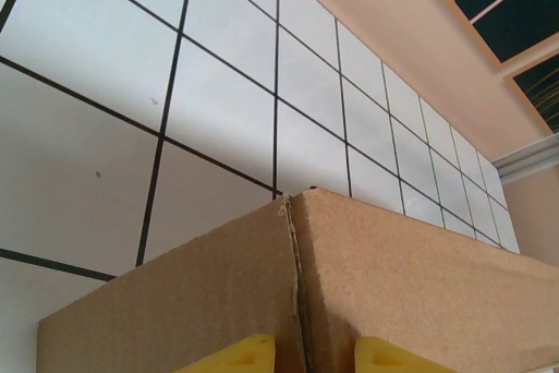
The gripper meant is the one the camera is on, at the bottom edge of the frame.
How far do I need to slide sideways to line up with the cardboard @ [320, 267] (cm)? right: 0.3 cm
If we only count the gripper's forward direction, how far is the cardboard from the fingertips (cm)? roughly 0.9 cm
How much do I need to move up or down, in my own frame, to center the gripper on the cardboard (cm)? up: 1.8 cm
